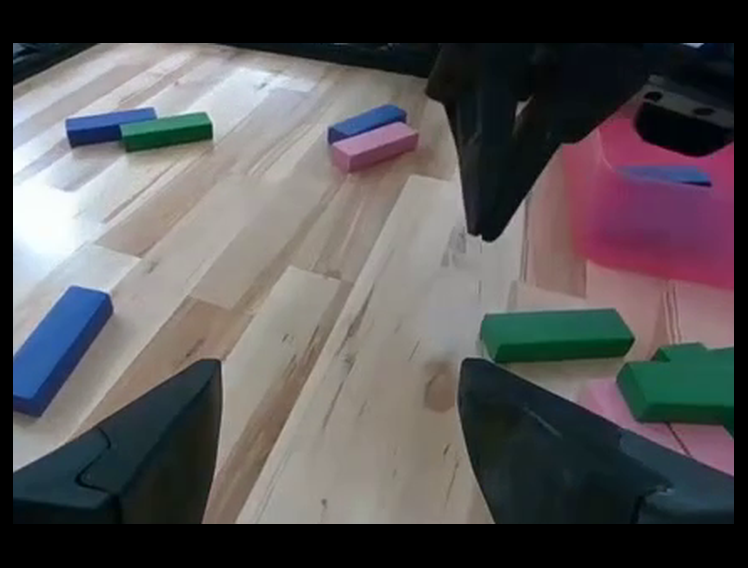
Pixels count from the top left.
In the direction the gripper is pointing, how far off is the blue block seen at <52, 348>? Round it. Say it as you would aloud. fifteen centimetres
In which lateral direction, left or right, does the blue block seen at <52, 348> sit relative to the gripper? left
